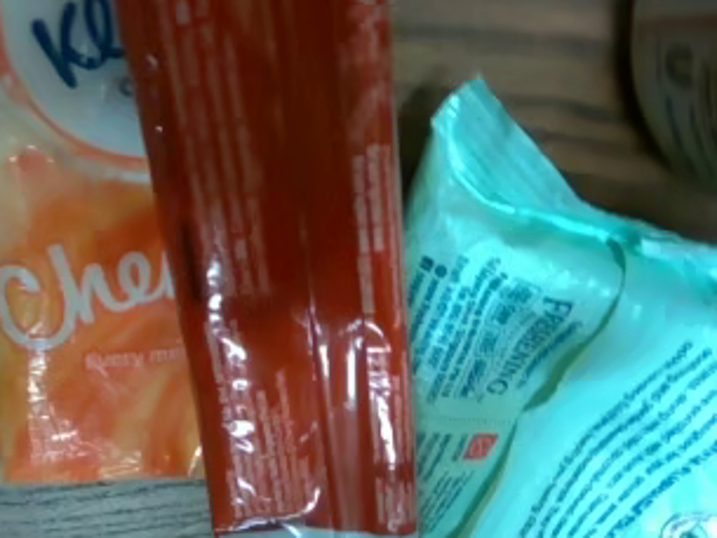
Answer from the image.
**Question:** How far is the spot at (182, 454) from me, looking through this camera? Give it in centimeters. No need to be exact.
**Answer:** roughly 11 centimeters

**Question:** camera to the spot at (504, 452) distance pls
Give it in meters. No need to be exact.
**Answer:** roughly 0.12 meters

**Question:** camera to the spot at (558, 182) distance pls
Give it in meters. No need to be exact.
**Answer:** roughly 0.11 meters

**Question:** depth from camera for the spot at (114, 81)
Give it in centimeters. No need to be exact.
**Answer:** roughly 9 centimeters

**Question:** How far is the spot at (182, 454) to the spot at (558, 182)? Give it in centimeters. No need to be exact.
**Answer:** roughly 7 centimeters

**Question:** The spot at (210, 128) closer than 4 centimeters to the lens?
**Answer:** no

